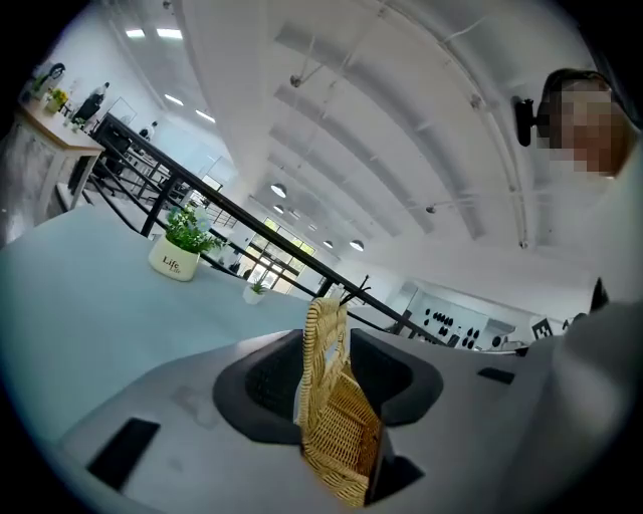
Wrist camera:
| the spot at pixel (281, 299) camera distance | 0.69 m |
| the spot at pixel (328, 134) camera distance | 3.02 m |
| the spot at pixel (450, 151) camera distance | 1.82 m |
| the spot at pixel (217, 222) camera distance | 5.06 m |
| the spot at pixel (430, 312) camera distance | 4.39 m |
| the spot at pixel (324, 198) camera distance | 5.66 m |
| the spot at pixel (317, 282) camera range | 6.72 m |
